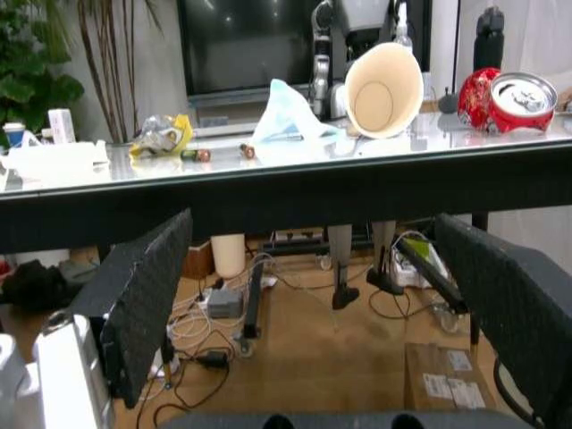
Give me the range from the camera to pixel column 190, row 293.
Roughly 1.85 metres.
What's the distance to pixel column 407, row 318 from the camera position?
Roughly 1.48 metres.
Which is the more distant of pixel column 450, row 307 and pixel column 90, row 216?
Pixel column 450, row 307.
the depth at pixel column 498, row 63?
Roughly 0.84 metres.
